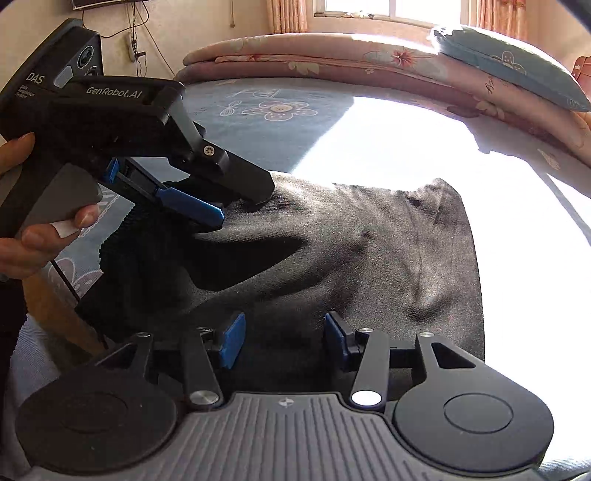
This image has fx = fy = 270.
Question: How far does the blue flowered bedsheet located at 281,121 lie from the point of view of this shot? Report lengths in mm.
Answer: 515

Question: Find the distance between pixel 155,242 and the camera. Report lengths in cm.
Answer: 20.5

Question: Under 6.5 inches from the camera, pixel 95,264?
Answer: No.

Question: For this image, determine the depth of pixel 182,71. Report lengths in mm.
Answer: 1092

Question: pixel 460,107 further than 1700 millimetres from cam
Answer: No.

